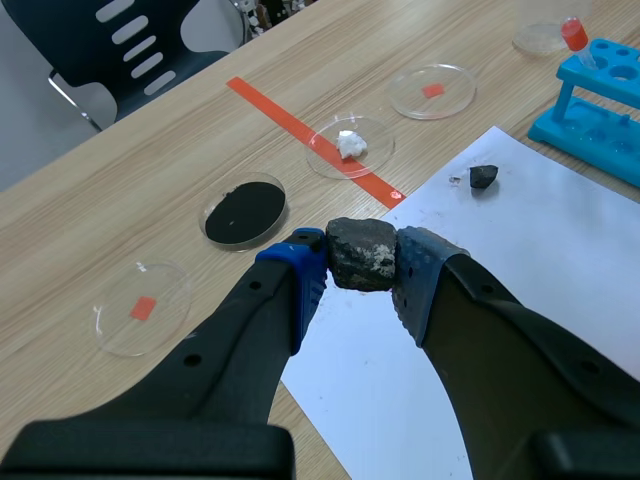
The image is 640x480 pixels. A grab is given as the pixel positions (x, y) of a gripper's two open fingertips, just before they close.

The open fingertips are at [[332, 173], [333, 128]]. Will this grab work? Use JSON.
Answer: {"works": false, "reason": "slips"}

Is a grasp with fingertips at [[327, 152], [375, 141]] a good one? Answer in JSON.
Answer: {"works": true}

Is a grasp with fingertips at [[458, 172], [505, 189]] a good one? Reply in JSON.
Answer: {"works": true}

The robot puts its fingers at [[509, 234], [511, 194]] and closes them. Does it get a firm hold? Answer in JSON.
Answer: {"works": false, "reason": "misses"}

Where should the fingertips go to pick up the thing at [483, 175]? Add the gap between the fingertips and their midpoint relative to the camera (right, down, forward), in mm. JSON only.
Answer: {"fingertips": [[459, 194], [505, 169]], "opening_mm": 48, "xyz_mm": [139, -57, 343]}

